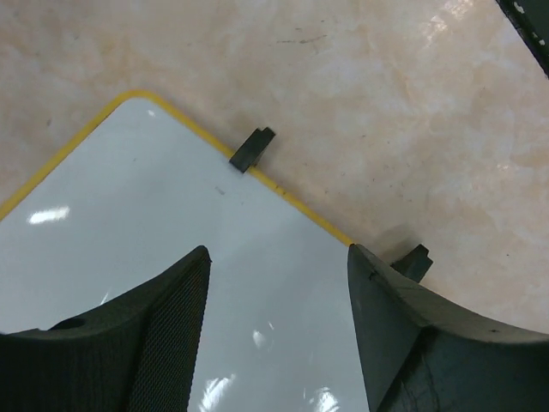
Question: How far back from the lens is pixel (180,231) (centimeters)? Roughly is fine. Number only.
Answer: 25

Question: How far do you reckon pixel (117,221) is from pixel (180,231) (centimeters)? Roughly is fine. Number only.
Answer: 4

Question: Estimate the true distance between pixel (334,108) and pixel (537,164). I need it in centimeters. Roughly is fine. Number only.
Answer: 14

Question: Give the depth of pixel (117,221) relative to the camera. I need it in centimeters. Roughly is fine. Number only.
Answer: 24

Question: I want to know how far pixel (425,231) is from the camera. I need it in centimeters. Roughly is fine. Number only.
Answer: 28

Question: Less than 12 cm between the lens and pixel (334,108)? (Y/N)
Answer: N.

